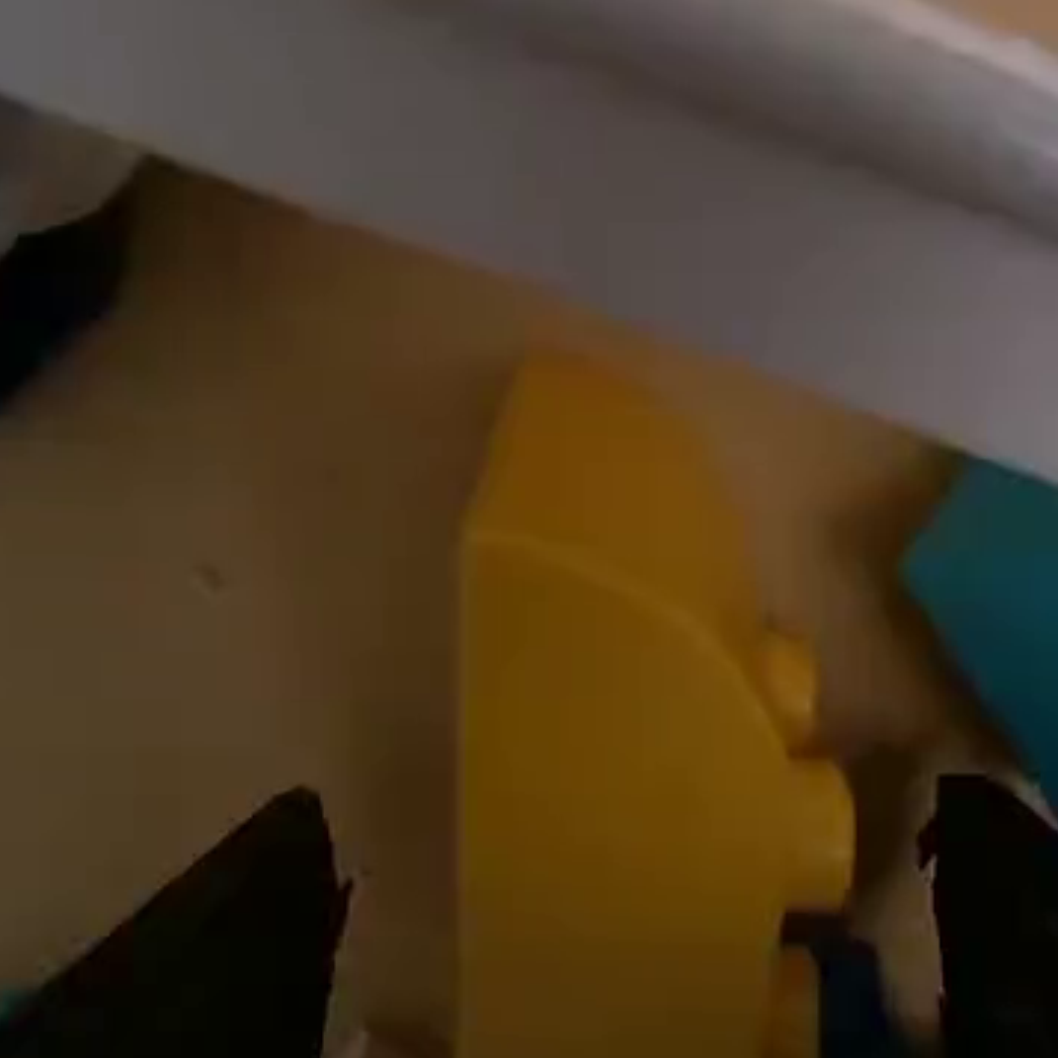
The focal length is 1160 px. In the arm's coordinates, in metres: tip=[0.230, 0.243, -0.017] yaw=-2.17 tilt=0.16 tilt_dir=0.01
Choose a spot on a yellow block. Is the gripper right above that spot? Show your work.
Yellow block: at (594, 801)
Where the gripper would land: (638, 846)
Offset right in the image ≈ -0.001 m
Offset up in the image ≈ 0.020 m
Image right, in the arm's axes = (cos(yaw), sin(yaw)) = (cos(-2.17), sin(-2.17)) = (-0.564, -0.826)
Image up, in the arm's axes = (-sin(yaw), cos(yaw)) = (0.826, -0.564)
Move = offset right · image right + offset up · image up = -0.001 · (-0.564, -0.826) + 0.020 · (0.826, -0.564) = (0.017, -0.010) m
Goal = tip + move = (0.230, 0.243) + (0.017, -0.010) = (0.247, 0.233) m
Length of the move = √(0.017² + (-0.010)²) = 0.01972 m
Lined up (within 0.02 m)? 0.01972 < 0.02, so yes
